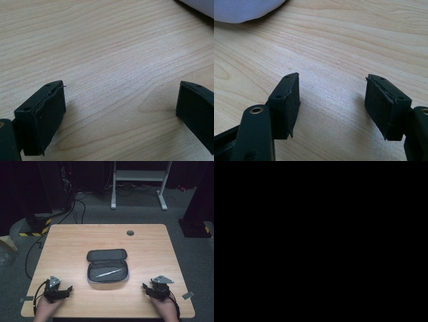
closest to cam between the surface at x=130, y=64 and the surface at x=109, y=116? Answer: surface at x=109, y=116
closest to cam between the surface at x=147, y=86 and the surface at x=124, y=37? Answer: surface at x=147, y=86
closest to cam between the surface at x=63, y=121 and the surface at x=88, y=48? Answer: surface at x=63, y=121
dist the surface at x=92, y=72 to the surface at x=109, y=116? I need it in centimeters. Number only. Answer: 3.8
